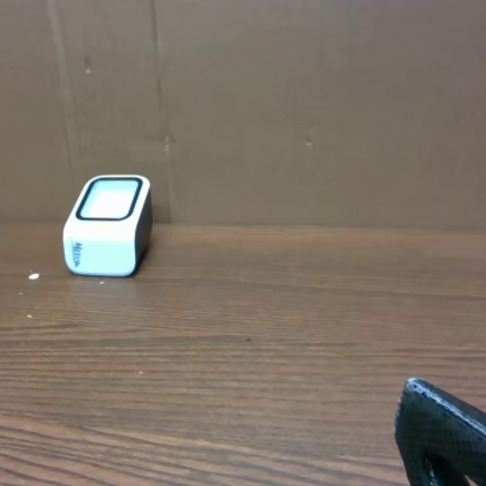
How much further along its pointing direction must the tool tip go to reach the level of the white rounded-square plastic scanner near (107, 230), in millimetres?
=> 400 millimetres
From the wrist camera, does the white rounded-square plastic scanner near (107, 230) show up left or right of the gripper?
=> Left
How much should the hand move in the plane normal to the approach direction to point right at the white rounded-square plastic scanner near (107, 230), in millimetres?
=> 91 millimetres left; 130 millimetres down
